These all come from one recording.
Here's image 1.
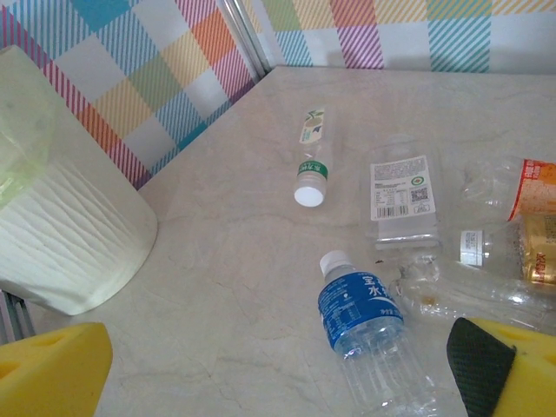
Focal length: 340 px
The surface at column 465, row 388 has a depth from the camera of 9 cm.
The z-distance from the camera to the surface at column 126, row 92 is 67 cm.
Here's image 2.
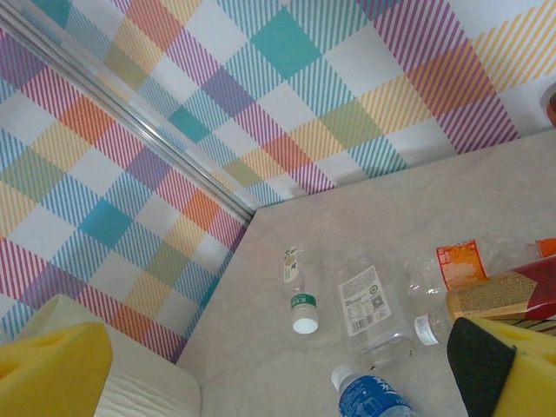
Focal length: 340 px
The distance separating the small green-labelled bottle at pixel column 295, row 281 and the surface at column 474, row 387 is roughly 47 cm.
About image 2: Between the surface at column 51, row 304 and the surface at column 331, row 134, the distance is 60 cm.
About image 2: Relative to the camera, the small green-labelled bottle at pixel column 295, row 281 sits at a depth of 55 cm.
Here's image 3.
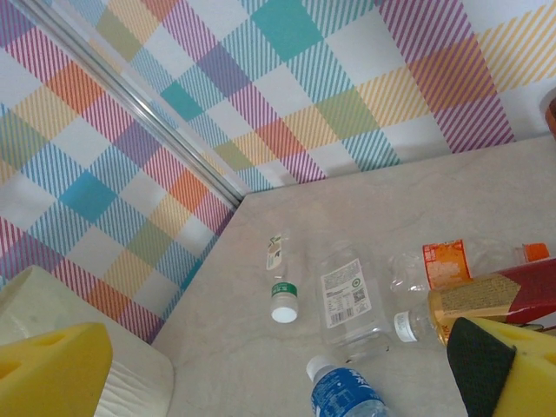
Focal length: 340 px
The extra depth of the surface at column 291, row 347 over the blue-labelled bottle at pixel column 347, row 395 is 17 cm.
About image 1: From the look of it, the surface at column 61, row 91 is 60 cm from the camera.
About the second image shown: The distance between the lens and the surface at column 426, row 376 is 37 cm.
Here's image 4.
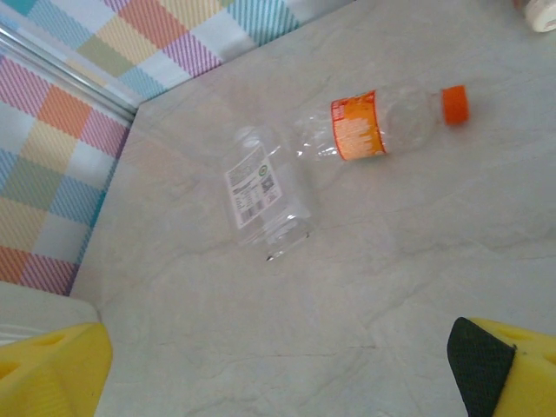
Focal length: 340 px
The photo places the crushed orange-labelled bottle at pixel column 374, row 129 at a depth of 30 cm.
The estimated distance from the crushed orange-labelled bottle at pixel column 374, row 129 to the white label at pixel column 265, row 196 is 12 cm.
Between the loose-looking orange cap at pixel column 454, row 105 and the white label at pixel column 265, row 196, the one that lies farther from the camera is the white label.
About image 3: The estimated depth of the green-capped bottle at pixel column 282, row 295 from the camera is 51 cm.
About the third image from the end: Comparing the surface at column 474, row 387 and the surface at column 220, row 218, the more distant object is the surface at column 220, row 218.
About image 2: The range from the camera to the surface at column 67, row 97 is 77 cm.
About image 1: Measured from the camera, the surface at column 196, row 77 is 76 cm away.
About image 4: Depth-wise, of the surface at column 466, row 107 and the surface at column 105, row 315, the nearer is the surface at column 466, row 107.
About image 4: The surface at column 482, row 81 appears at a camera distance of 30 cm.
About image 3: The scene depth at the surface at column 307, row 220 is 68 cm.
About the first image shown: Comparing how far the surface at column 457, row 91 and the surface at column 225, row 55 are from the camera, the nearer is the surface at column 457, row 91.
